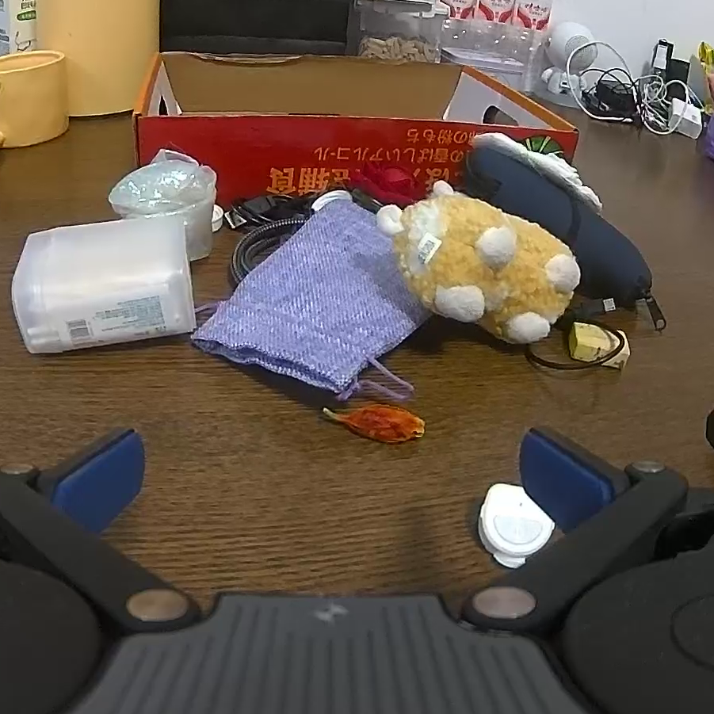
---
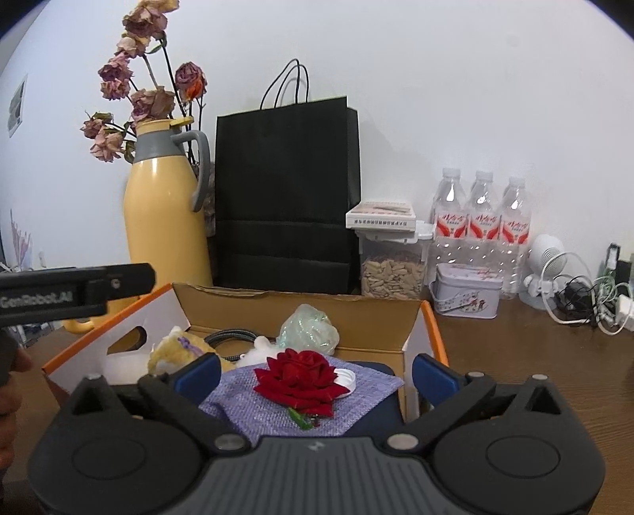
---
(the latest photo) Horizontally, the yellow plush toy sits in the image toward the left.
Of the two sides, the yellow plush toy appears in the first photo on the right.
